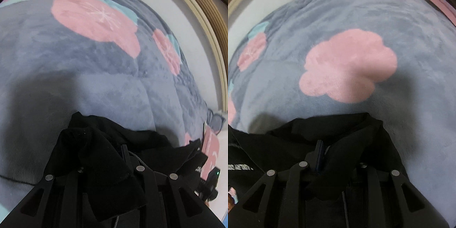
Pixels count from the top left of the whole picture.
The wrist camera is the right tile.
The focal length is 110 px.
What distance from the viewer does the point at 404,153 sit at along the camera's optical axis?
113mm

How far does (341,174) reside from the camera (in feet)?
0.238

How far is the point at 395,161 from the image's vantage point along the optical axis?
101 millimetres

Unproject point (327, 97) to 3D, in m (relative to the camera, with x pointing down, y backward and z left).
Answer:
(-0.023, -0.152, 0.021)

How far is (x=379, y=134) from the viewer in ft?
0.379

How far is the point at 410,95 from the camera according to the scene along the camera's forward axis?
118 millimetres

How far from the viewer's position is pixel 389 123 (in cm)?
12.3

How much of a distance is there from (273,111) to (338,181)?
0.615 ft

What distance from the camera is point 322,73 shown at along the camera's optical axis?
0.527 feet

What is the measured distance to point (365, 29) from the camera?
14.6 centimetres

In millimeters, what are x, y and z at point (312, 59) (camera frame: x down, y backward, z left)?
(-97, -172, 51)

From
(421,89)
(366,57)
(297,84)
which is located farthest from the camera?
(297,84)

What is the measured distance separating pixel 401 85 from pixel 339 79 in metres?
0.087

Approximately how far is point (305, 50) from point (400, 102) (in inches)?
7.60

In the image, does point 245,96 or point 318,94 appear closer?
point 318,94

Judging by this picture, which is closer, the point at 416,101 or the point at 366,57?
the point at 416,101

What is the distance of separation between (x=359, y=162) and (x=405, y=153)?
0.232 ft
